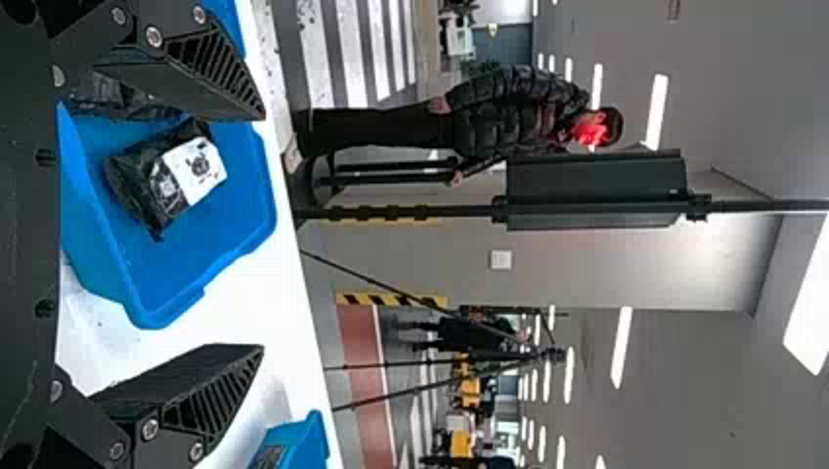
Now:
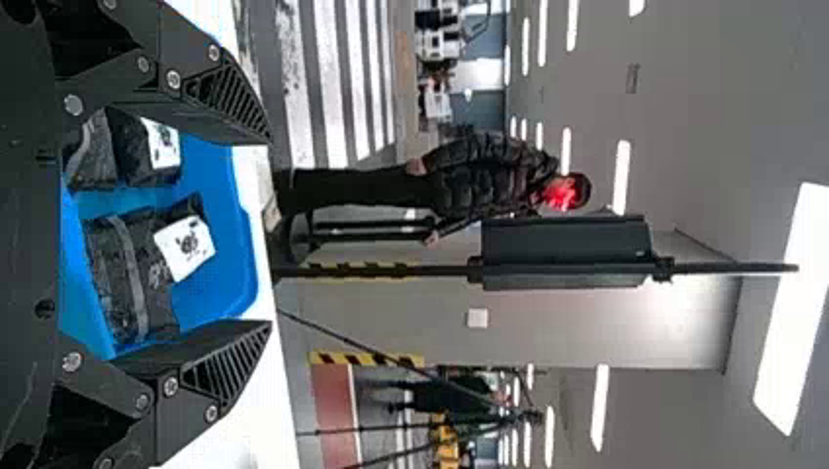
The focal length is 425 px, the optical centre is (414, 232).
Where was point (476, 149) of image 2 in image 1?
[501, 84]
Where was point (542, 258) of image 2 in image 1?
[570, 197]
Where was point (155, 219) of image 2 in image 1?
[162, 141]
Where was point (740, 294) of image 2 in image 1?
[779, 233]
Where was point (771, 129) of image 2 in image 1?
out of view
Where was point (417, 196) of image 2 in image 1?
[440, 136]
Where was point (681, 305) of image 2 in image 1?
[714, 246]
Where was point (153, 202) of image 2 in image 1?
[159, 129]
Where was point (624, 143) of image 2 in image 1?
[661, 78]
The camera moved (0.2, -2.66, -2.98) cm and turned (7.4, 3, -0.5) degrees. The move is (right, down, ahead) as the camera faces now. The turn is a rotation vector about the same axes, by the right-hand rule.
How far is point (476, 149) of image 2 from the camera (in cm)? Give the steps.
Match in image 1: (501, 84)
Lens distortion: small
Corrected for the turn = (501, 84) rotated by (-7.4, -3, 0.5) degrees = (476, 145)
Disparity in y = 145 − 149 = -4 px, too small to triangulate
Depth ≈ 231.9 cm
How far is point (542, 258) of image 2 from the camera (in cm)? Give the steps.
Match in image 1: (570, 197)
Lens distortion: small
Corrected for the turn = (570, 197) rotated by (-7.4, -3, 0.5) degrees = (545, 253)
Disparity in y = 253 − 258 = -5 px, too small to triangulate
Depth ≈ 182.0 cm
